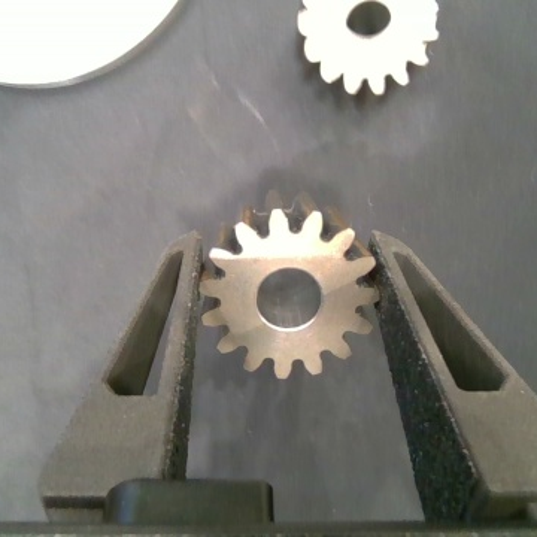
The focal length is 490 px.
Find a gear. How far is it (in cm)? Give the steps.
Position in the image: (370, 36)
Edge pixels: (305, 47), (425, 47)
Apparent size = 425 − 305 = 120 px
Physical size ≈ 3.6 cm
Depth = focal length × physical size ÷ apparent size = 490 × 3.6 ÷ 120 = 14.7 cm
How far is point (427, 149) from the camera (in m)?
0.17
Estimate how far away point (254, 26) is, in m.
0.17
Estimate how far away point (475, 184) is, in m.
0.17
